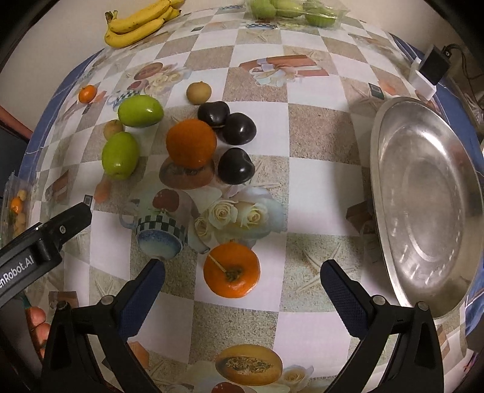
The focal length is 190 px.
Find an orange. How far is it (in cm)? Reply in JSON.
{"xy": [231, 270], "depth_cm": 10.3}
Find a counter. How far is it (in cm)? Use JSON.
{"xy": [318, 145], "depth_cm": 14.6}
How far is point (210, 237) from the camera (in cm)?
14.1
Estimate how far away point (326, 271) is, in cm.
9.6
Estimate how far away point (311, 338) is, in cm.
11.3
